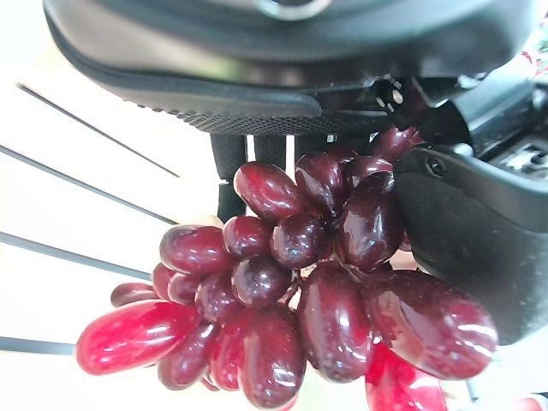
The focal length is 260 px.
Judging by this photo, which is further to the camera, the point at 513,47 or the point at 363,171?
the point at 363,171

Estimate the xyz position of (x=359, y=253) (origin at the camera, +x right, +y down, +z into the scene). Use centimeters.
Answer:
(2.1, 1.2, 7.6)

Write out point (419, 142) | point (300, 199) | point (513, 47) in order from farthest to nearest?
point (300, 199)
point (419, 142)
point (513, 47)

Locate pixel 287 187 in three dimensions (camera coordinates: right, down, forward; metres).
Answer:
(0.000, -0.010, 0.094)

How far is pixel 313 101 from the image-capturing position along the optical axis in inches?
2.41

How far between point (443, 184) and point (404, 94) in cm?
2.4

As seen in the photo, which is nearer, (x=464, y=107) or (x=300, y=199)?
(x=464, y=107)

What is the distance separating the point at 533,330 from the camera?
7.1cm

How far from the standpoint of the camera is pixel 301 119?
74 mm

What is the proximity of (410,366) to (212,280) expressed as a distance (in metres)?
0.066

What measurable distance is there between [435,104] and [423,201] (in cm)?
2.6

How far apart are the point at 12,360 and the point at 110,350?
0.608ft

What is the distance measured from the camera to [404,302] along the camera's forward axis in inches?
2.61

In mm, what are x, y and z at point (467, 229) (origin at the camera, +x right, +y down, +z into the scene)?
(46, 4, 67)

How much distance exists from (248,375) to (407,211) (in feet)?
0.215

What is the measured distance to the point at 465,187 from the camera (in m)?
0.063

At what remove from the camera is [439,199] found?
0.069m

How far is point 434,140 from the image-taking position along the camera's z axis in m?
0.066

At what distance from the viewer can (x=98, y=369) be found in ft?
0.241

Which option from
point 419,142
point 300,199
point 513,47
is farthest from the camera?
point 300,199

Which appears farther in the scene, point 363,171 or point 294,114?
point 363,171

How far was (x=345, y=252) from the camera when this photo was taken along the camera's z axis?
3.11 inches

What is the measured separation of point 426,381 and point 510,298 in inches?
1.23
